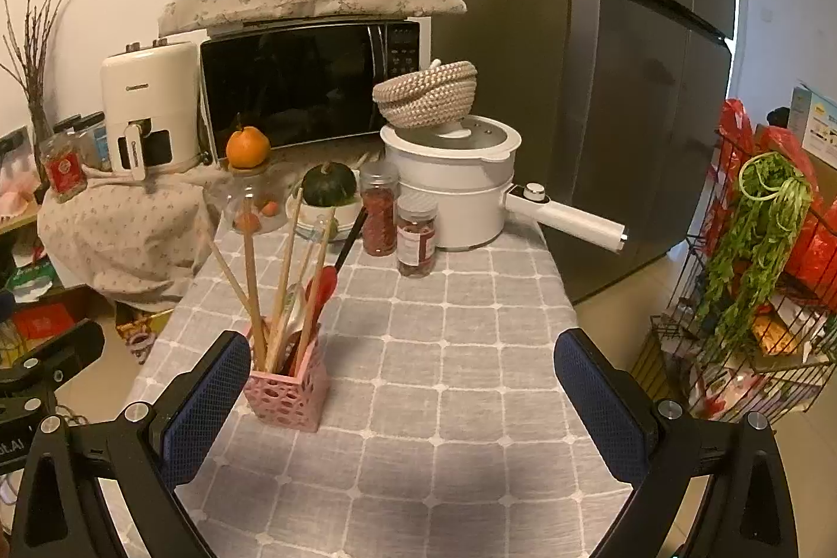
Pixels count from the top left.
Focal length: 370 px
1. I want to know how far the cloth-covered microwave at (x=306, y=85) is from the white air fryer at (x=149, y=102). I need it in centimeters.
34.0 cm
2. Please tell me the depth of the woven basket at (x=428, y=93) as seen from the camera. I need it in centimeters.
51.8 cm
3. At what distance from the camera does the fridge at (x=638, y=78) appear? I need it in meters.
0.581 m
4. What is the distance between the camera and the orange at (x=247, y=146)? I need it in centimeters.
57.0 cm
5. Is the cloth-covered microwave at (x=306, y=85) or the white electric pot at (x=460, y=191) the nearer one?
the white electric pot
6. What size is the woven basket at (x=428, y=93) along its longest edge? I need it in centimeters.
16.3 cm
